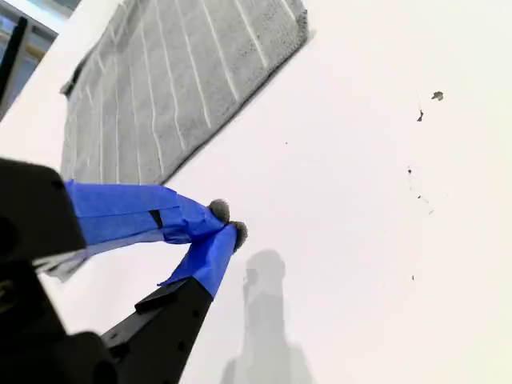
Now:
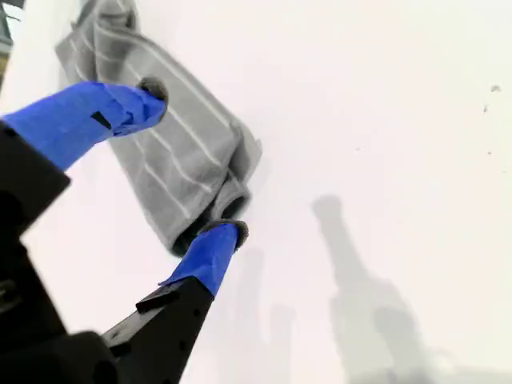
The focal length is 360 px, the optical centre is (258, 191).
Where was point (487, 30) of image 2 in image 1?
[465, 32]
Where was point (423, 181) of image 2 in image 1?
[339, 200]
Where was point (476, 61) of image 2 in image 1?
[441, 67]
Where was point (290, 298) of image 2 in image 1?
hidden
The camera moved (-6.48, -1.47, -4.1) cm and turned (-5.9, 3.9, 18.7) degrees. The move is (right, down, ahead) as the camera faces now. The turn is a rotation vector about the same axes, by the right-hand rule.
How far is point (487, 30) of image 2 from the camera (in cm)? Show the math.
Same point in image 1: (465, 32)
Lens distortion: small
With the camera's turn undone = (465, 32) rotated by (5.9, -3.9, -18.7) degrees = (377, -65)
Parallax in x = 377 - 487 = -110 px
Pixels from centre = 377 - 258 = 119 px
Depth = (focal length * move right - pixels from centre * move ahead) / parallax = (360 * (-6.48) - 119 * (-4.1)) / (-110) = (-2332.8 - (-487.9)) / (-110) = -1844.9 / (-110) = 16.8 cm
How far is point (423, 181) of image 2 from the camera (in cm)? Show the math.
Same point in image 1: (339, 200)
Lens distortion: small
With the camera's turn undone = (339, 200) rotated by (5.9, -3.9, -18.7) degrees = (307, 141)
Parallax in x = 307 - 423 = -116 px
Pixels from centre = 307 - 258 = 49 px
Depth = (focal length * move right - pixels from centre * move ahead) / parallax = (360 * (-6.48) - 49 * (-4.1)) / (-116) = (-2332.8 - (-200.9)) / (-116) = -2131.9 / (-116) = 18.4 cm
